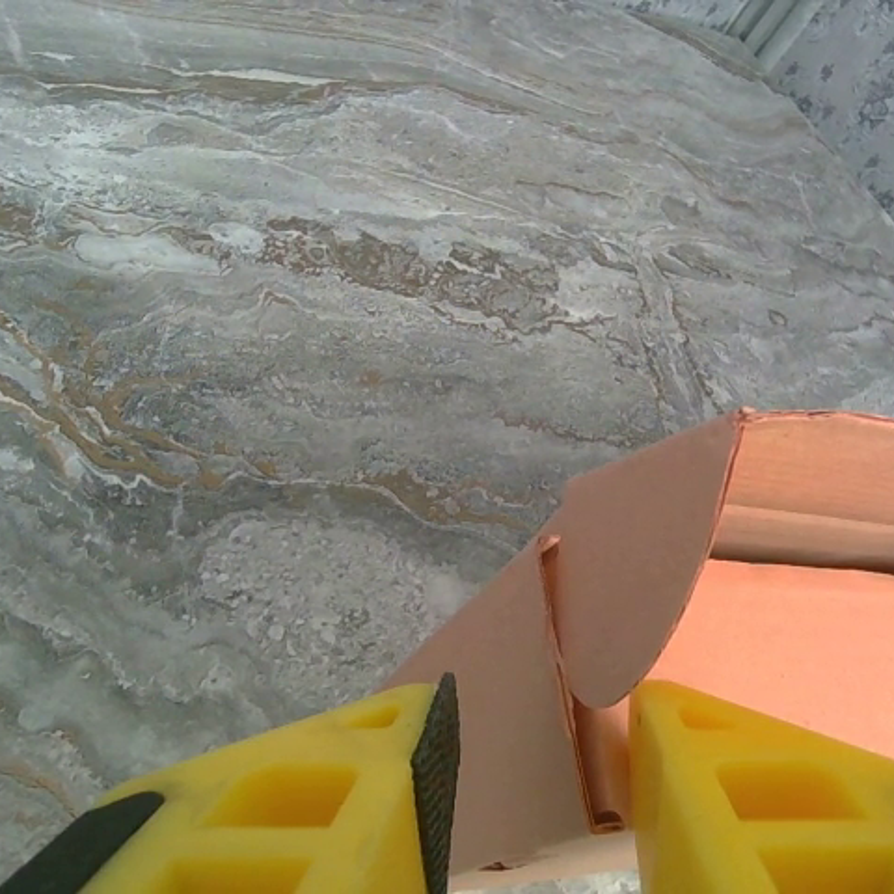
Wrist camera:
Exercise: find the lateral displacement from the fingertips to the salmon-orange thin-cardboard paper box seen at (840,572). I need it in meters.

right: 0.055

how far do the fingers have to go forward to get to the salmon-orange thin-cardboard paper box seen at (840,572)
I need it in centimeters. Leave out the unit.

3.9

